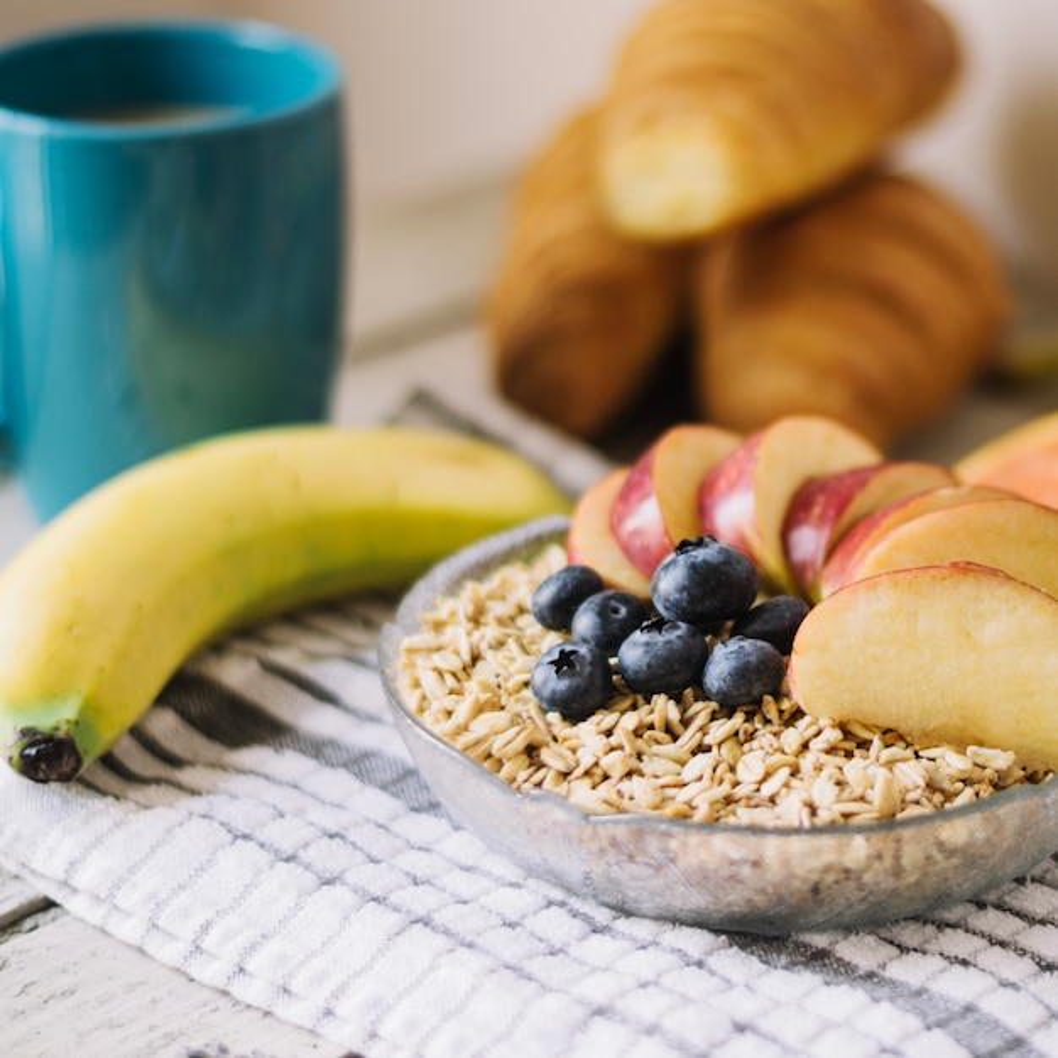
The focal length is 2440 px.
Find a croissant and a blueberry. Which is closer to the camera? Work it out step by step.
Croissant: at (577, 296), depth ~ 56.0 cm
Blueberry: at (705, 582), depth ~ 40.4 cm
Depths: 40.4 < 56.0
Closer: blueberry
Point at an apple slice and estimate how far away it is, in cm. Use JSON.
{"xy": [891, 521], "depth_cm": 41.6}
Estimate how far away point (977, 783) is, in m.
0.385
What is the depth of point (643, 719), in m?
0.403
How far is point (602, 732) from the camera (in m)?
0.403
